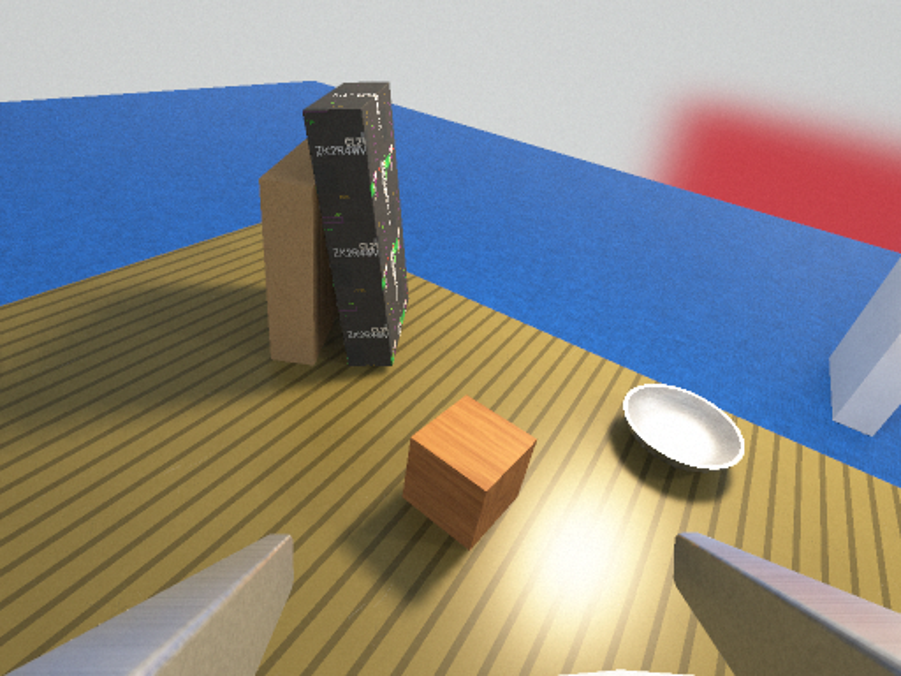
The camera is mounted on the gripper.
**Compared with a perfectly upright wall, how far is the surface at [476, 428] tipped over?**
90 degrees

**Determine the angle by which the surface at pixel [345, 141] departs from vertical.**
0 degrees

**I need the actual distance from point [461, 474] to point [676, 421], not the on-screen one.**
24cm

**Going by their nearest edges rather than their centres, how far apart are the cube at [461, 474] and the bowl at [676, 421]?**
11cm

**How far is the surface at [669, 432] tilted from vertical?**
90 degrees

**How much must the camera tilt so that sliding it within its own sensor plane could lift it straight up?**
34 degrees

